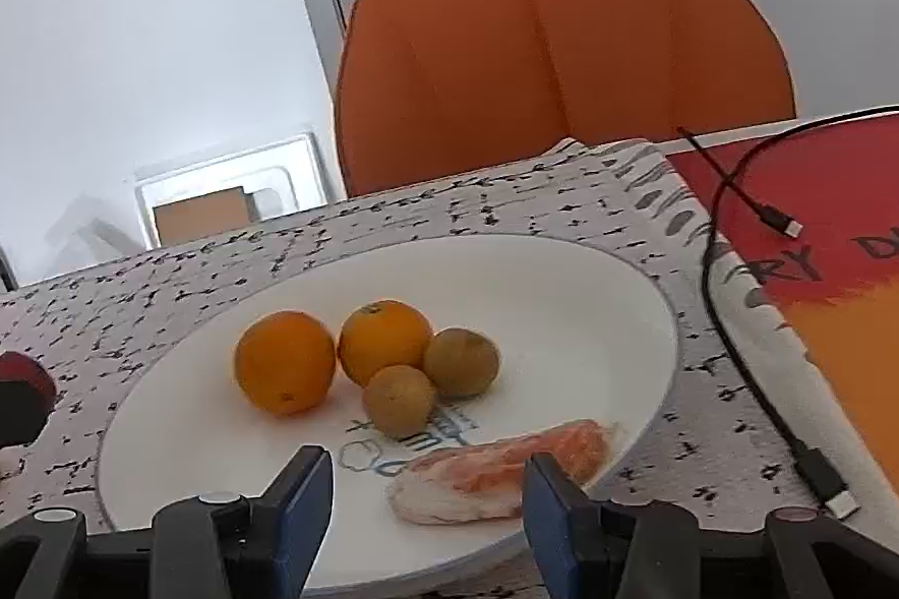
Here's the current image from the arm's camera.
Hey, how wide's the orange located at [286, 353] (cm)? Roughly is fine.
Roughly 4 cm
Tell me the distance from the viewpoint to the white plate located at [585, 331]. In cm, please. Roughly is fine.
Roughly 27 cm
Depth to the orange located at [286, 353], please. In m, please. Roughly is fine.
Roughly 0.27 m
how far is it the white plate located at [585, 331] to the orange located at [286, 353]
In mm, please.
Roughly 109 mm
